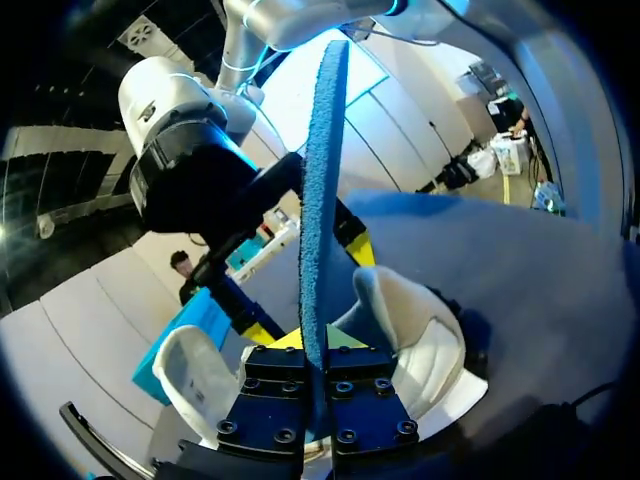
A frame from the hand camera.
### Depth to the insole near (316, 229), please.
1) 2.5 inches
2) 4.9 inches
1

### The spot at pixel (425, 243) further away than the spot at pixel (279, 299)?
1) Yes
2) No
2

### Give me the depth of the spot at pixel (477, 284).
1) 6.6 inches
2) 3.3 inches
1

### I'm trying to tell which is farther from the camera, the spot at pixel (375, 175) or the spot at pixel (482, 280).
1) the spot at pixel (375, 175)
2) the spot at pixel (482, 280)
1

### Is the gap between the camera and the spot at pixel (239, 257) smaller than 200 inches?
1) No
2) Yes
2

